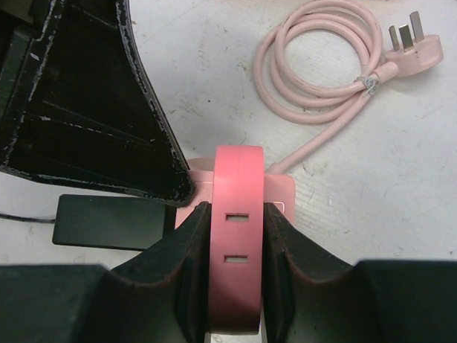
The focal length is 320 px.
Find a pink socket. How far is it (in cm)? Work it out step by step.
Position in the image: (234, 292)
Opposite edges: (210, 238), (261, 240)
Apparent span = √((261 - 210)² + (240 - 238)²) = 51 px
True span ≈ 1.6 cm
Distance from the camera = focal length · true span / apparent span = 320 · 1.6 / 51 = 10.0 cm
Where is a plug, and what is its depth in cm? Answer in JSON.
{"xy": [418, 55], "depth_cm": 22.7}
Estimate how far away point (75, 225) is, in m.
0.185
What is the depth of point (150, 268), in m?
0.072
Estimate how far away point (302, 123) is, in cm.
25.4
